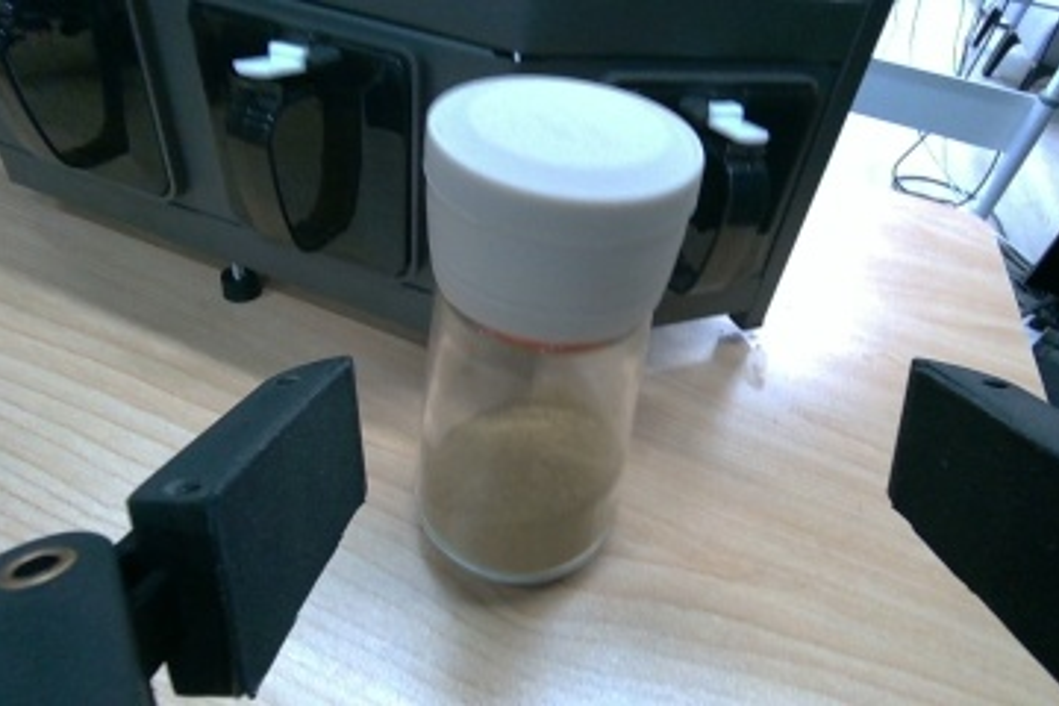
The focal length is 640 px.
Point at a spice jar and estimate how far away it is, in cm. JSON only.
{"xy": [563, 160], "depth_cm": 11.8}
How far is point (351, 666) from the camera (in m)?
0.178
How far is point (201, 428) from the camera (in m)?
0.230
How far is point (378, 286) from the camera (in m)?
0.245
